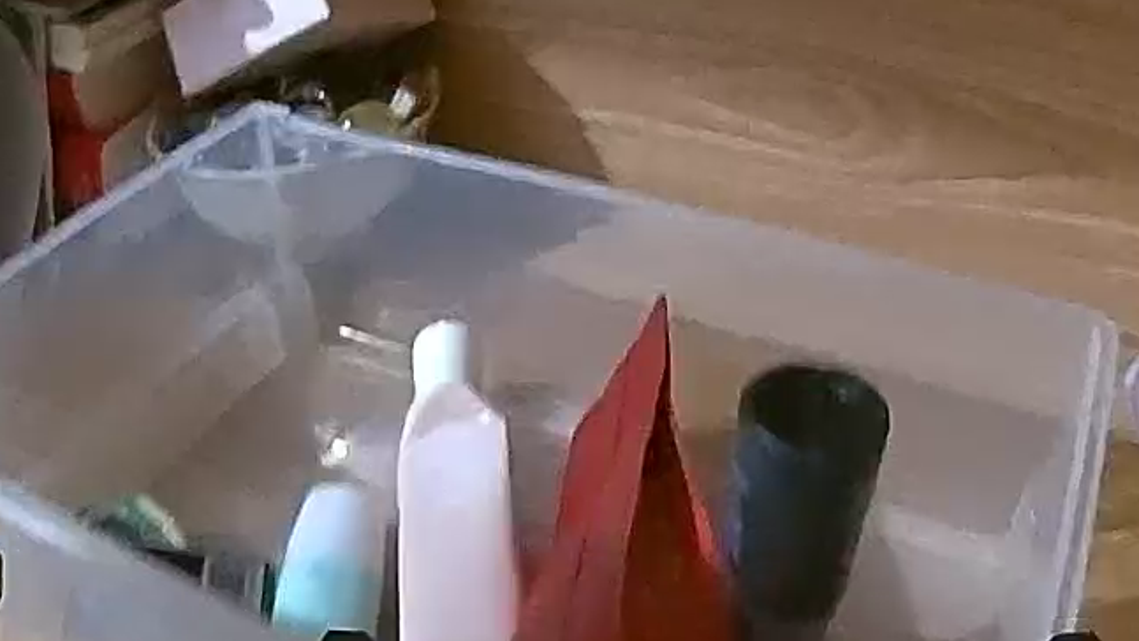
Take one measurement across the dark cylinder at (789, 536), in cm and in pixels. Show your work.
Physical size ≈ 2.5 cm
Opposite edges: (718, 523), (857, 550)
Apparent size = √((857 − 718)² + (550 − 523)²) = 142 px
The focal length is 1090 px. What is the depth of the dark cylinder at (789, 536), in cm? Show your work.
Distance = focal length × physical size ÷ apparent size = 1090 × 2.5 ÷ 142 = 19.2 cm
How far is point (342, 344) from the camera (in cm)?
34.3
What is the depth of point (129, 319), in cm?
27.6
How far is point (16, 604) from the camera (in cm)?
21.6
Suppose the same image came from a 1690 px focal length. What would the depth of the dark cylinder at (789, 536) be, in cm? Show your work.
Distance = focal length × physical size ÷ apparent size = 1690 × 2.5 ÷ 142 = 29.8 cm
